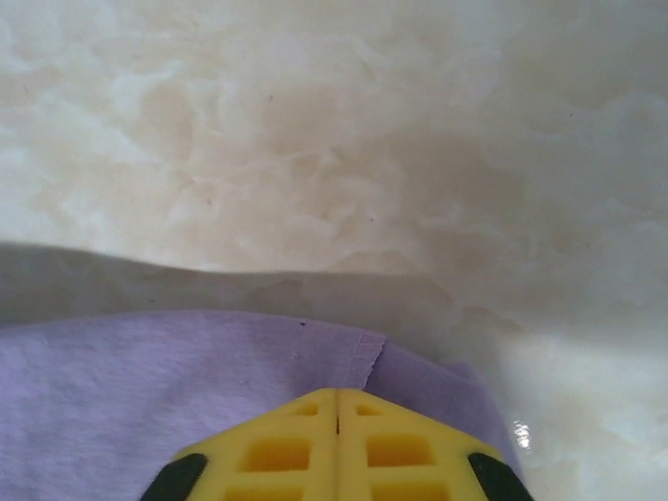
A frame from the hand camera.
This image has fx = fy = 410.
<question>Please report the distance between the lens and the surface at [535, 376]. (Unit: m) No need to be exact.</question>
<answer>Approx. 0.13 m.</answer>
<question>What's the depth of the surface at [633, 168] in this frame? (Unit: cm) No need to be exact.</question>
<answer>Approx. 11 cm.</answer>
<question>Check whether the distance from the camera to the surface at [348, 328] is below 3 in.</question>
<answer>No.</answer>
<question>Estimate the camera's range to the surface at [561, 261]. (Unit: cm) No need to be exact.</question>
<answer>Approx. 12 cm.</answer>
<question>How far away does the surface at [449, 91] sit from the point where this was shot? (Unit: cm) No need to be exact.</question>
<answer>Approx. 12 cm.</answer>
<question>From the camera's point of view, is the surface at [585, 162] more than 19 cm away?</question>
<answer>No.</answer>
